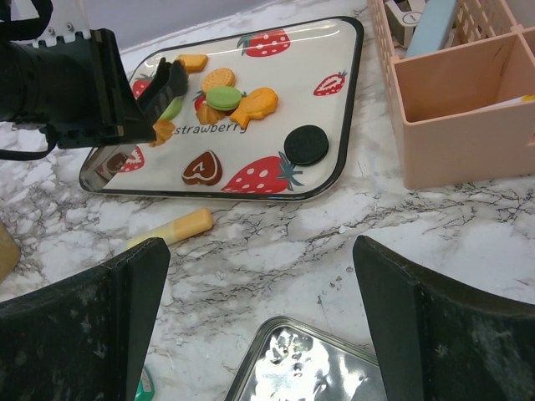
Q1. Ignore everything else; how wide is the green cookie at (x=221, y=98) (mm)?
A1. 44 millimetres

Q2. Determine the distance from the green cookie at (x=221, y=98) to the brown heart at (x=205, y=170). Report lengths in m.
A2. 0.103 metres

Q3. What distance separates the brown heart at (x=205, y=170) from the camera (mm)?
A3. 365 millimetres

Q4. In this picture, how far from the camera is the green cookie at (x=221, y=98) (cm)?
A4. 40.5 centimetres

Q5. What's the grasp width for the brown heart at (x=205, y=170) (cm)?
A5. 4.4 centimetres

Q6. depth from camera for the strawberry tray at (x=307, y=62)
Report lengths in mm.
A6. 409 millimetres

